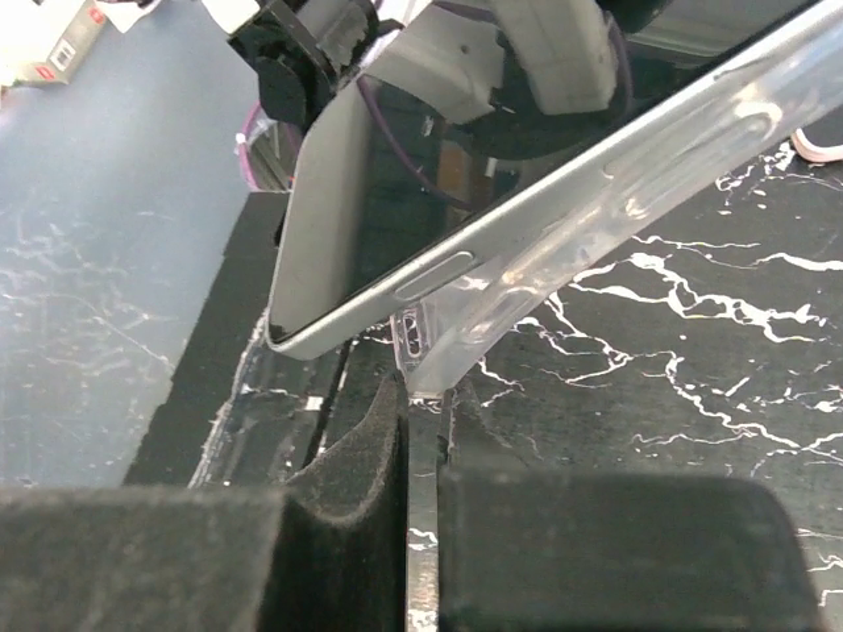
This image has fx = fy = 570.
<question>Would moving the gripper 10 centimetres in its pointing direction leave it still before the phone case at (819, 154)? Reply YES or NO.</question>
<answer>YES</answer>
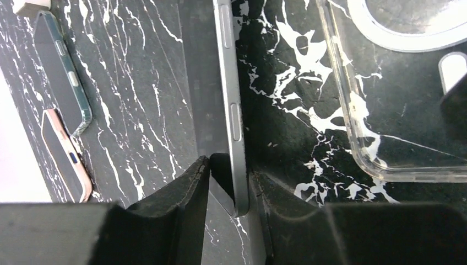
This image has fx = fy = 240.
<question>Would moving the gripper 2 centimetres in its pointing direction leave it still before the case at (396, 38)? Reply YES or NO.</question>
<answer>NO</answer>
